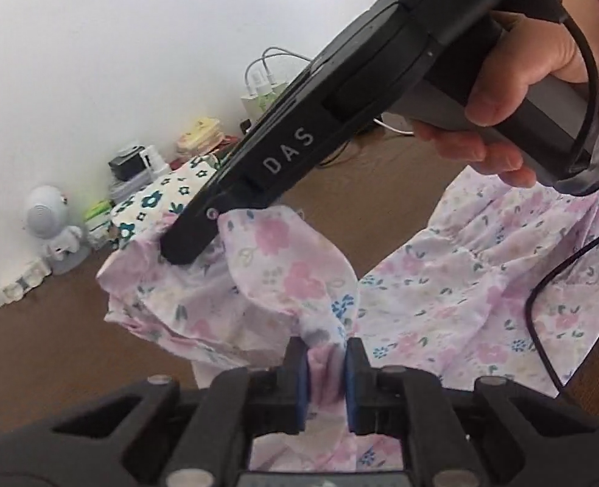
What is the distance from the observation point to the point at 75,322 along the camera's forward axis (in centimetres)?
50.0

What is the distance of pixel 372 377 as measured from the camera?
0.361 ft

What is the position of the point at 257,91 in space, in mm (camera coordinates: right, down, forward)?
(-65, -228, 654)

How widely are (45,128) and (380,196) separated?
1.759 feet

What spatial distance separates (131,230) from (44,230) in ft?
0.692

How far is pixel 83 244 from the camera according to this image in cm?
66.7

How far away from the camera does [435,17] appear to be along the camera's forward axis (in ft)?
0.401

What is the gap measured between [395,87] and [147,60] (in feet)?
2.184

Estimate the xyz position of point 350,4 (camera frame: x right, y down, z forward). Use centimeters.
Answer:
(9.6, -47.6, 81.1)

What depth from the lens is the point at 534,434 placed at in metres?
0.064

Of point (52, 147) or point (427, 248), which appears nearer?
point (427, 248)

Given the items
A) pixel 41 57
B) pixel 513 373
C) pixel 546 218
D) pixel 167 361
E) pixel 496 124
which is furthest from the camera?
pixel 41 57

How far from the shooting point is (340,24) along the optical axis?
0.816 m

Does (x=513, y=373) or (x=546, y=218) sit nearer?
(x=513, y=373)

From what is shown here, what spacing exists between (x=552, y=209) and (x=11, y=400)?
1.868 ft

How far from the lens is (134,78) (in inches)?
26.59

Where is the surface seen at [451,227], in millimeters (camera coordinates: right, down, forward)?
(123, -13, 355)

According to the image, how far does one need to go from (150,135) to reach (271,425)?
0.705 m

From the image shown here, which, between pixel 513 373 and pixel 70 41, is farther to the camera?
pixel 70 41

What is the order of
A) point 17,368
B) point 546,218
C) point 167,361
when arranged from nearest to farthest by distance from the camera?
point 546,218 < point 167,361 < point 17,368

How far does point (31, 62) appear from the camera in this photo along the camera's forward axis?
58.3 cm

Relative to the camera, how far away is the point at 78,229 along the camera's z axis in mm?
659

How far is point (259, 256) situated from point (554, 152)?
12.8 centimetres
